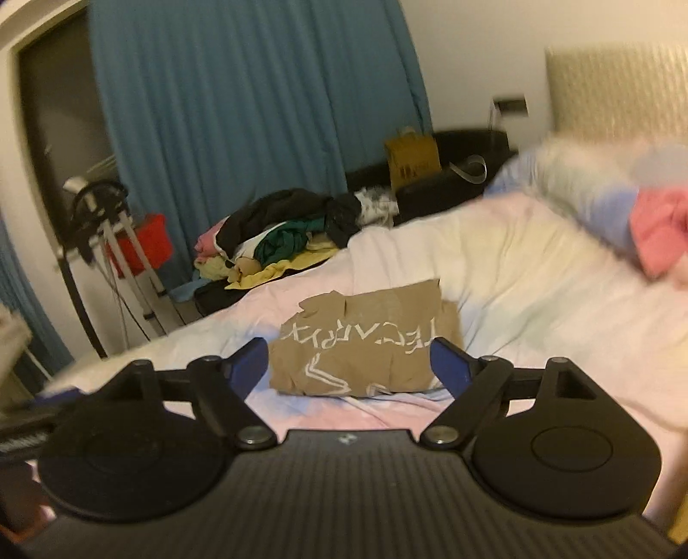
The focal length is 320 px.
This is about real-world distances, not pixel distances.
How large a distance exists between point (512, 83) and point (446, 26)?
500mm

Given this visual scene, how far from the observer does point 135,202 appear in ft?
4.167

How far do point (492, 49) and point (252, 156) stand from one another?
50.80 inches

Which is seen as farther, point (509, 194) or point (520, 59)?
point (520, 59)

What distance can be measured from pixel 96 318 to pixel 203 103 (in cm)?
137.2

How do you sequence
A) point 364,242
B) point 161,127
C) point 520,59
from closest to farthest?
point 364,242 < point 520,59 < point 161,127

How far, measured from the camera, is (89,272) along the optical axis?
137.7cm

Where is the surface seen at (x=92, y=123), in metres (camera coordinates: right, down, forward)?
(-1.505, -0.850, 1.266)

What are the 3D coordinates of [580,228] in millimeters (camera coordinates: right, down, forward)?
(481, -83, 536)

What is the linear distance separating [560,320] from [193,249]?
1578 millimetres

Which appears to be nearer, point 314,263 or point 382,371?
point 382,371

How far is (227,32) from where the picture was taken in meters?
1.205

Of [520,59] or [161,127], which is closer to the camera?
[520,59]

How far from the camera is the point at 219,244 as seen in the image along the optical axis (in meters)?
1.192

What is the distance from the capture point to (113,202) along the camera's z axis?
3.183 feet

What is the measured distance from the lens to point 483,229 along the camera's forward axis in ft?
2.009

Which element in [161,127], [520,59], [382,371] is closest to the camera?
[382,371]

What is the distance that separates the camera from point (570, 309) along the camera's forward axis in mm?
376

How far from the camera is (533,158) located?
0.766 metres

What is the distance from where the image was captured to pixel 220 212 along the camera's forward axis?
152.0 centimetres

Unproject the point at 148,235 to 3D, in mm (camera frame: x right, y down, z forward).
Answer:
(-808, -134, 1101)

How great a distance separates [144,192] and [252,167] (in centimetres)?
57.5

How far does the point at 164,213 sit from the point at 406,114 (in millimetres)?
1399
